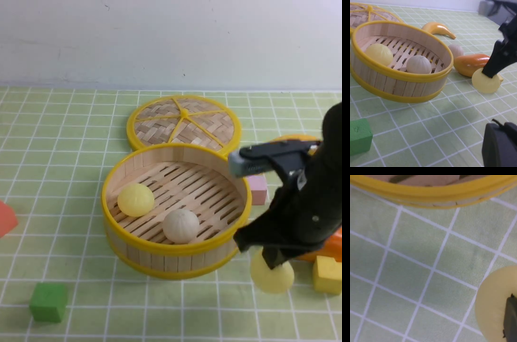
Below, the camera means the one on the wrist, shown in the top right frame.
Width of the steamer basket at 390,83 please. ~19 centimeters
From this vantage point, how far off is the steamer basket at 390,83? ~37 centimeters
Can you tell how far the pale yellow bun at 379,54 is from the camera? ~40 centimeters
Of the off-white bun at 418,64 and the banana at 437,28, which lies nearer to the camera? the off-white bun
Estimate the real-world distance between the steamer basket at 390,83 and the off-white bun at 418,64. ~7 centimeters
